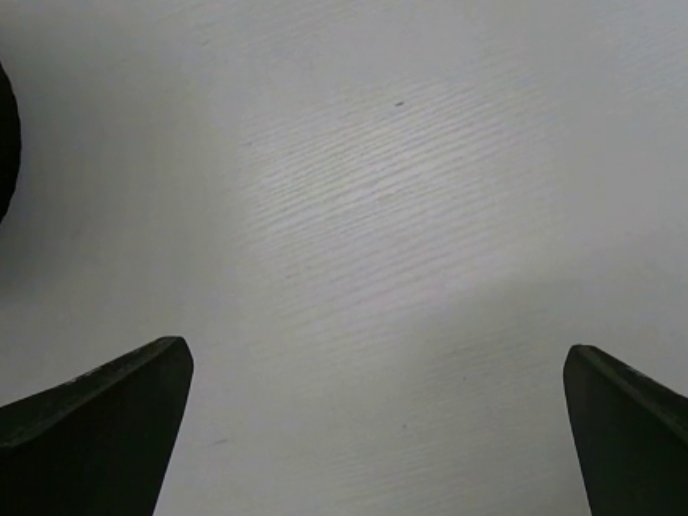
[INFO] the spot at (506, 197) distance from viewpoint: 32.3 cm
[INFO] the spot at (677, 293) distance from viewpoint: 29.8 cm
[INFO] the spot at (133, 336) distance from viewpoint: 37.3 cm
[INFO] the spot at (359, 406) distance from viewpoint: 33.6 cm
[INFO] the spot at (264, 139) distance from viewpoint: 36.0 cm
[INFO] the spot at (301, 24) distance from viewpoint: 35.9 cm
